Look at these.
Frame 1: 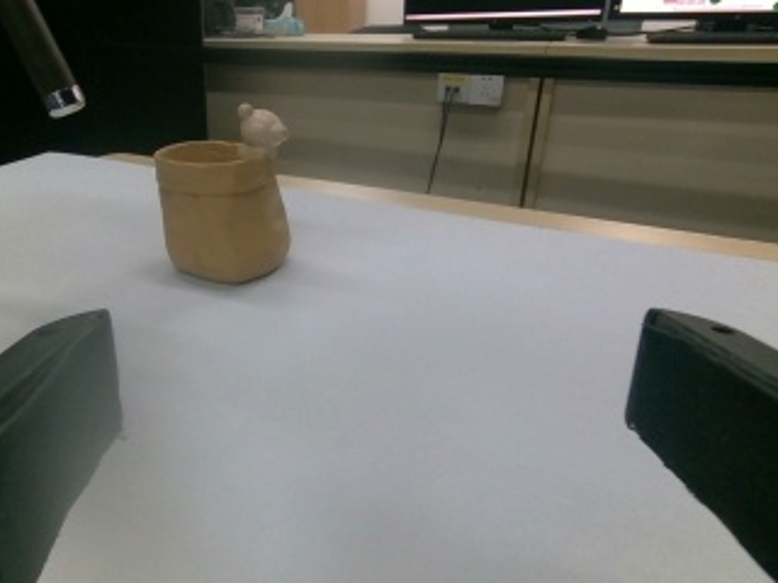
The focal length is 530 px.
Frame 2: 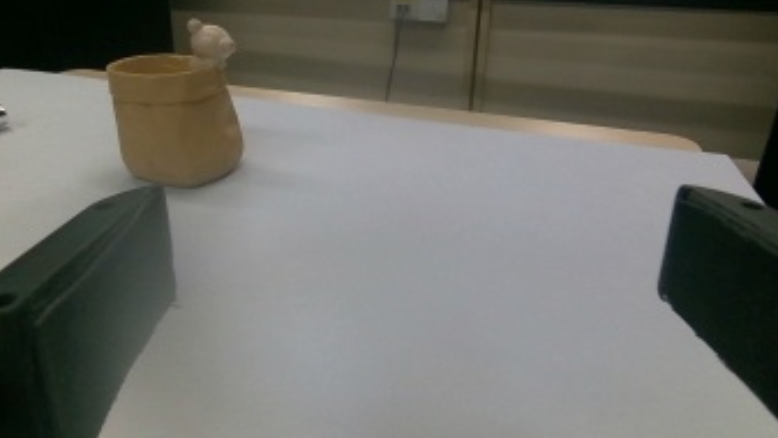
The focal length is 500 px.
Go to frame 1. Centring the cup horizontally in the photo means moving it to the right.
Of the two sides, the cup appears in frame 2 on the left.
